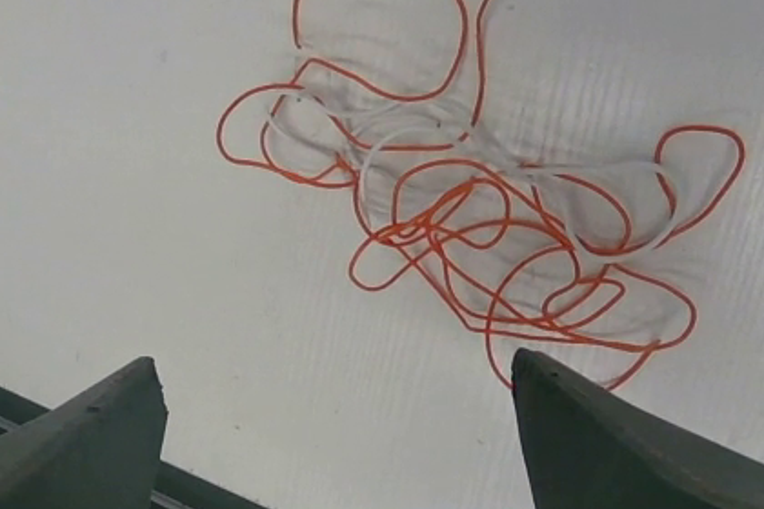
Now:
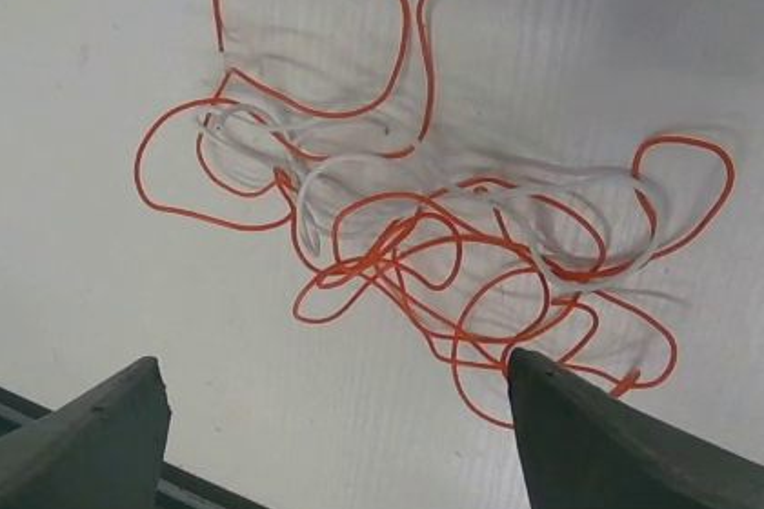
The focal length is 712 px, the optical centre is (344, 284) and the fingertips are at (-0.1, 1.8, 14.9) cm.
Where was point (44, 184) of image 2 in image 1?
[104, 171]
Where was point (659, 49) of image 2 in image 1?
[681, 52]
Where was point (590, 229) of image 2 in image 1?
[618, 208]
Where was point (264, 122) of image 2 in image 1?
[330, 111]
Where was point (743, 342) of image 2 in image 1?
[751, 312]
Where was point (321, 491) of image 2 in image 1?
[335, 491]
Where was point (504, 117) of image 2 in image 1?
[545, 113]
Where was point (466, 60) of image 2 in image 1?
[514, 64]
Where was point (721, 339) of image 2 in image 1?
[732, 309]
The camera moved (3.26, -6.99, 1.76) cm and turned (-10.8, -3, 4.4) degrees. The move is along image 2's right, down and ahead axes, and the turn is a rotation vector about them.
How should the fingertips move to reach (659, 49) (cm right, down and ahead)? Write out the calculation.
Same point in image 1: (681, 52)
Lens distortion: small
Without the rotation = (681, 52) rotated by (10.8, 3, -4.4) degrees = (735, -148)
Shift in y = -148 - 49 = -197 px
Pixels from centre = -148 - 284 = -432 px
Depth = (focal length · move down - pixels from centre · move ahead) / shift = (712 · (-6.99) - (-432) · 1.76) / (-197) = (-4976.88 - (-760.32)) / (-197) = -4216.56 / (-197) = 21.4 cm
Right of the camera = (x - centre x) · depth / focal length = (659 - 344) · 21.4 / 712 = 9.5 cm
Down from the camera = (y - centre y) · depth / focal length = (49 - 284) · 21.4 / 712 = -7.1 cm
From the fingertips = (right, down, depth) - fingertips = (9.5, -7.1, 21.4) - (-0.1, 1.8, 14.9) = (9.6, -8.9, 6.5) cm
Between the fingers? no
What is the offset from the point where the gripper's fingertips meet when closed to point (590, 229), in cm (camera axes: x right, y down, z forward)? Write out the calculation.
Same point in image 1: (618, 208)
Lens distortion: small
Without the rotation = (618, 208) rotated by (10.8, 3, -4.4) degrees = (662, 40)
Shift in y = 40 - 229 = -189 px
Pixels from centre = 40 - 284 = -244 px
Depth = (focal length · move down - pixels from centre · move ahead) / shift = (712 · (-6.99) - (-244) · 1.76) / (-189) = (-4976.88 - (-429.44)) / (-189) = -4547.44 / (-189) = 24.1 cm
Right of the camera = (x - centre x) · depth / focal length = (590 - 344) · 24.1 / 712 = 8.3 cm
Down from the camera = (y - centre y) · depth / focal length = (229 - 284) · 24.1 / 712 = -1.9 cm
From the fingertips = (right, down, depth) - fingertips = (8.3, -1.9, 24.1) - (-0.1, 1.8, 14.9) = (8.4, -3.7, 9.2) cm
Between the fingers? no
